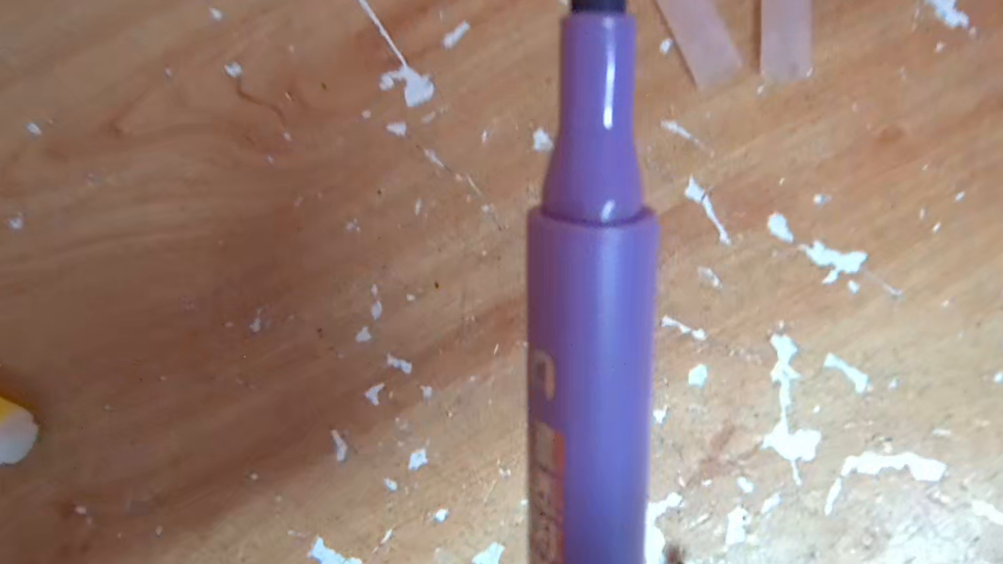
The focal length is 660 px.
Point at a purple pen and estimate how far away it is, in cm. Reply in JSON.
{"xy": [592, 224], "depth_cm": 6.9}
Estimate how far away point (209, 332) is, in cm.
20.4
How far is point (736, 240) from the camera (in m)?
0.211
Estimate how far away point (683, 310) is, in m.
0.208
